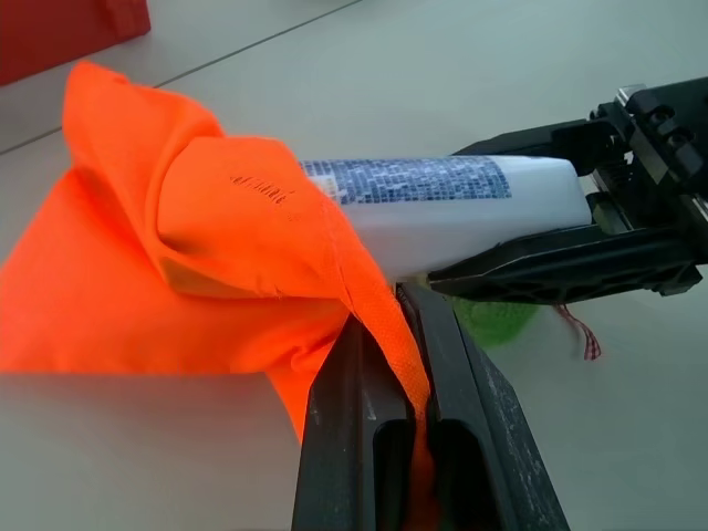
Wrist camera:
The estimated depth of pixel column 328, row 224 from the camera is 8 centimeters.
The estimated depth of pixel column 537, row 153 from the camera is 15 centimeters.
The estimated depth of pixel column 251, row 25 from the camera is 30 centimeters.
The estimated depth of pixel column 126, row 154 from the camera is 13 centimeters.
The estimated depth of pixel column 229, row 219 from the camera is 10 centimeters.
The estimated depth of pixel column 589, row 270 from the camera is 13 centimeters.
